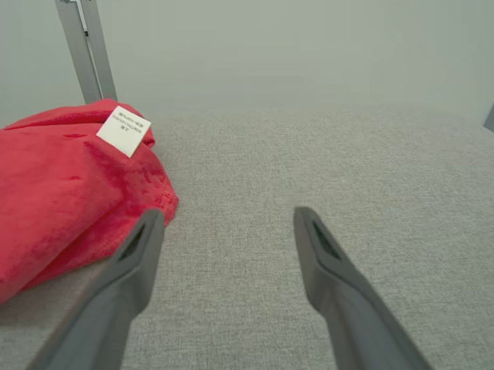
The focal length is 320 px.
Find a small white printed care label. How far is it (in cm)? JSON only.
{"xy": [125, 127], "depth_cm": 22.2}
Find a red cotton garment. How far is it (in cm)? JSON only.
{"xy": [17, 201], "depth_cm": 16.8}
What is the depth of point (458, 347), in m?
0.165
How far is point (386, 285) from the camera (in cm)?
19.3
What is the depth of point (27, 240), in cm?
15.5
